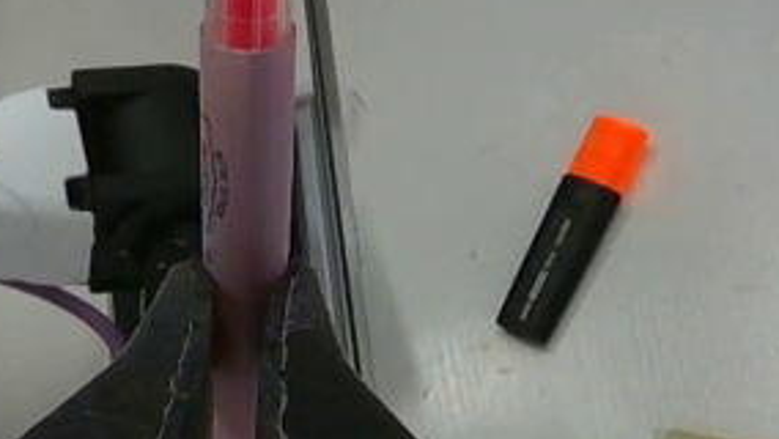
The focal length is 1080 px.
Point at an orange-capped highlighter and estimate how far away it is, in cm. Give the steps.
Position in the image: (610, 155)
Edge pixels: (516, 337), (627, 122)
Apparent span = √((627 − 516)² + (337 − 122)²) = 242 px
True span ≈ 10.5 cm
Depth = focal length × true span / apparent span = 1080 × 10.5 / 242 = 46.9 cm
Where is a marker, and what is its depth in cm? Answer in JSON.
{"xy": [245, 37], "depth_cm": 11.8}
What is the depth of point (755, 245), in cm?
43.9
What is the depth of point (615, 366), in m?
0.439
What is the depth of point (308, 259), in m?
0.509
